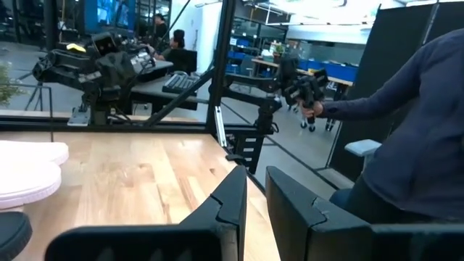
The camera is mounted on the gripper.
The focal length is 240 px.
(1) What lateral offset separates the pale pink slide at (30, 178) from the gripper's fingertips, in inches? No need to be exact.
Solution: About 12 in left.
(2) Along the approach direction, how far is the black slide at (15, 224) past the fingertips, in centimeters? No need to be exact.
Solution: That'd be 11 cm.
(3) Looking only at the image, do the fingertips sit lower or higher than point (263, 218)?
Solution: In the image, the fingertips appear higher than point (263, 218).
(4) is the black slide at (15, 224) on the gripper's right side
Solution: no
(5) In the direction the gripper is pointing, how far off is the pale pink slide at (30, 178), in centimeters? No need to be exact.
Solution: The pale pink slide at (30, 178) is 20 cm ahead.
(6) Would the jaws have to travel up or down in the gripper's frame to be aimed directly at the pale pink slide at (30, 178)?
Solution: For pointing at the pale pink slide at (30, 178), the required vertical shift in the end effector's frame is down.
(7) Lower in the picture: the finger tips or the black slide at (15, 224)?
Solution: In the picture, the black slide at (15, 224) appears lower than the finger tips.
